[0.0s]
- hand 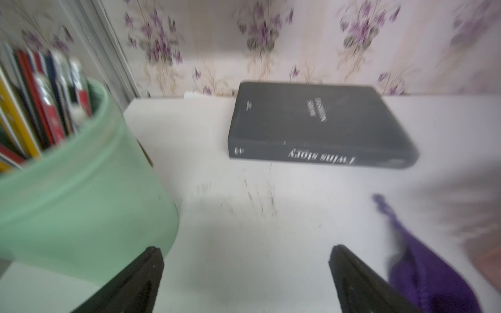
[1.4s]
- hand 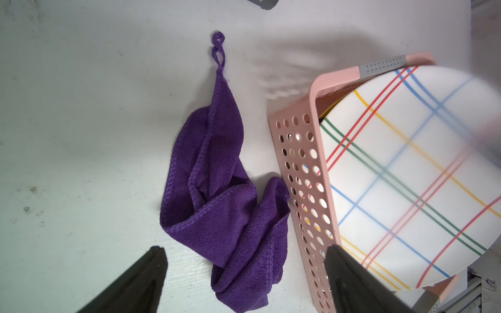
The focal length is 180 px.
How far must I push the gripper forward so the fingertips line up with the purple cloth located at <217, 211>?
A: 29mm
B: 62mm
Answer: B
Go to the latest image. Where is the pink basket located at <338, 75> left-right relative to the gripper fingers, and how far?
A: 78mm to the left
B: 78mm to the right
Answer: B
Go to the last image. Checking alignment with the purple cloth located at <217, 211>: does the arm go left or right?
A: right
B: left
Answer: B
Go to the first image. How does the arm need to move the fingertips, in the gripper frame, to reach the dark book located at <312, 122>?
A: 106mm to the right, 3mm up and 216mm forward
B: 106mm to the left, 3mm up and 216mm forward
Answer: A
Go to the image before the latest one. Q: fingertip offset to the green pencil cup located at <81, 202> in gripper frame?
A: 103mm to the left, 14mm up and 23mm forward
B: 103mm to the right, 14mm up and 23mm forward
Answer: A
